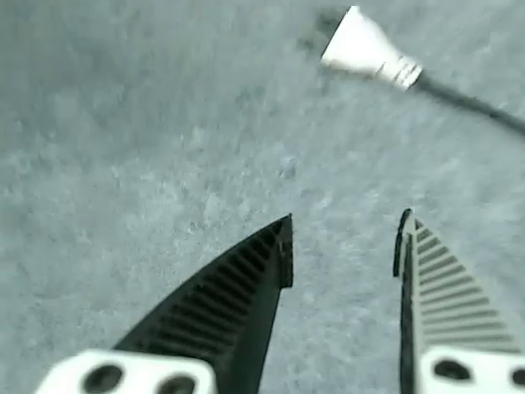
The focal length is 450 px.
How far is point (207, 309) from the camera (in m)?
0.093
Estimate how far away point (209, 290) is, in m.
0.098
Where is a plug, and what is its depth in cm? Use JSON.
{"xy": [358, 48], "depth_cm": 17.8}
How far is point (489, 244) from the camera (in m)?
0.202
